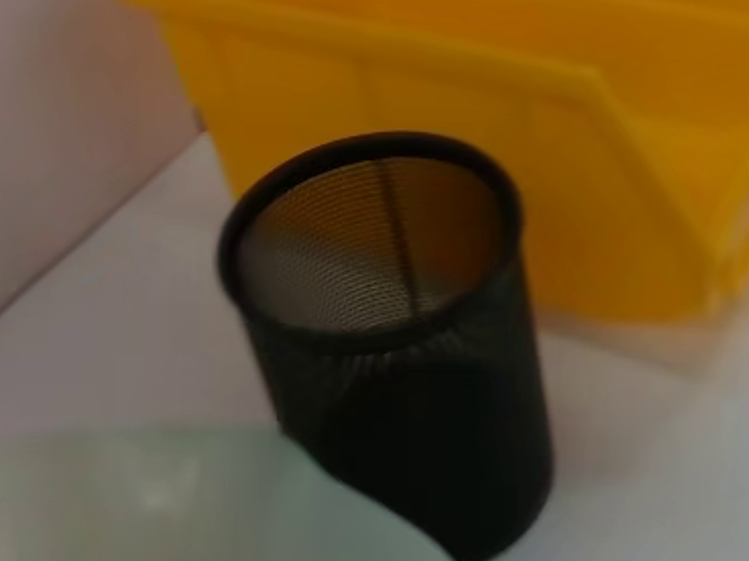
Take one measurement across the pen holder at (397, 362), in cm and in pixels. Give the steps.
Real size ≈ 7.5 cm
Edge pixels: (262, 371), (536, 335)
Size in pixels = sqrt((536 - 262)^2 + (371 - 335)^2) = 276 px
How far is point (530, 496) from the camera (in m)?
0.36
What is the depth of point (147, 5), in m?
0.41
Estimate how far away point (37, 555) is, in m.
0.33
